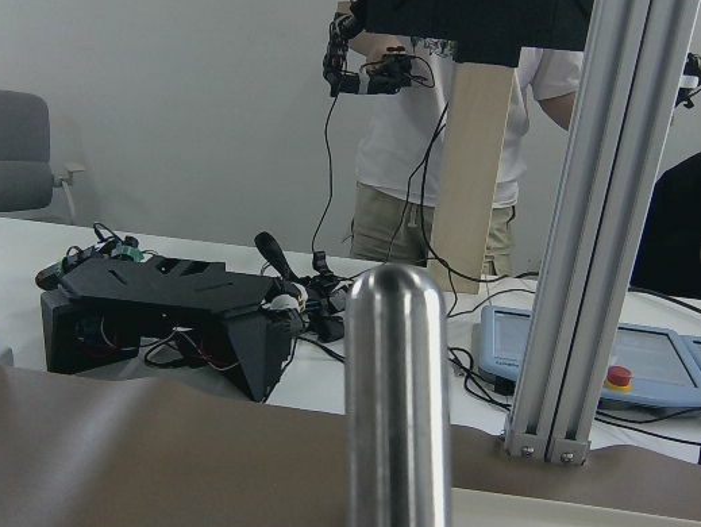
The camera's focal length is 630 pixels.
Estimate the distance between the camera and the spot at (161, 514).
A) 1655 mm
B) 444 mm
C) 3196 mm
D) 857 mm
B
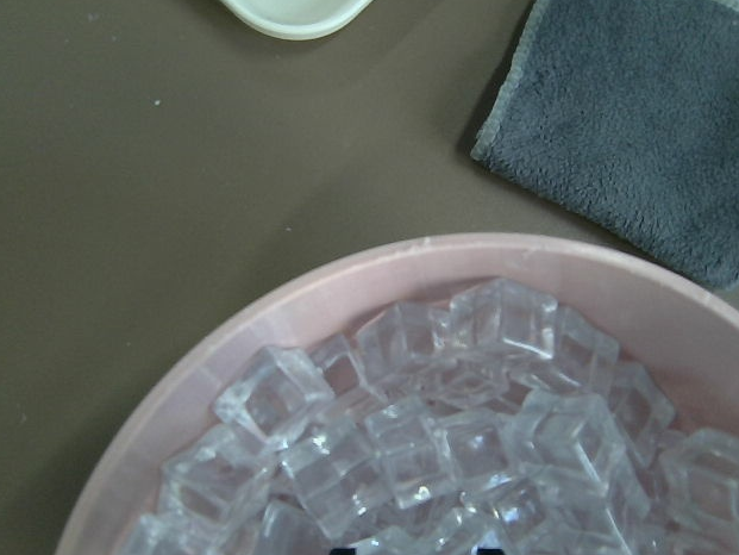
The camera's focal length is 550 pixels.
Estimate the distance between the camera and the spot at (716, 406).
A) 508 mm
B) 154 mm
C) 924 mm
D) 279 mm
B
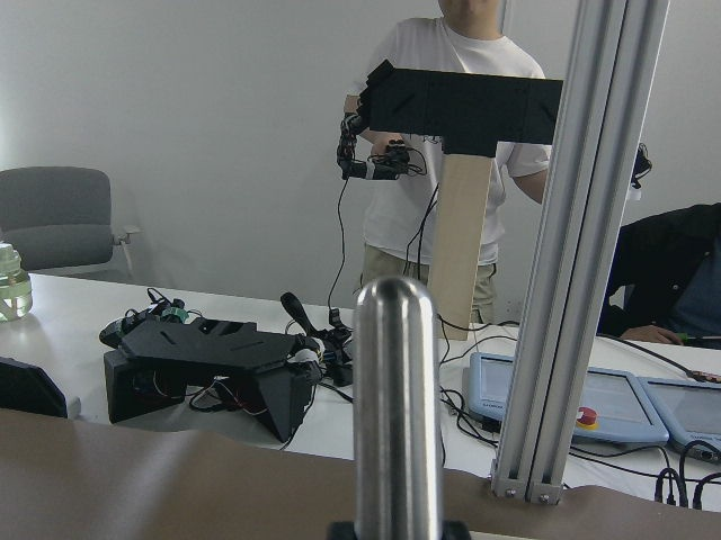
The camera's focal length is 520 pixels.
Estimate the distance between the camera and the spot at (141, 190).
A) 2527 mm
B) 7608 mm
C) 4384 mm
A
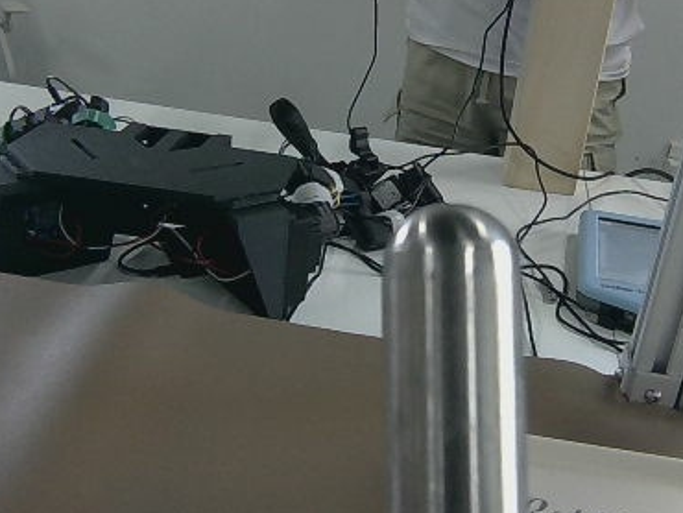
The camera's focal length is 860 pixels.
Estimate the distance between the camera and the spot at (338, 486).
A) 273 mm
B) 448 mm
B
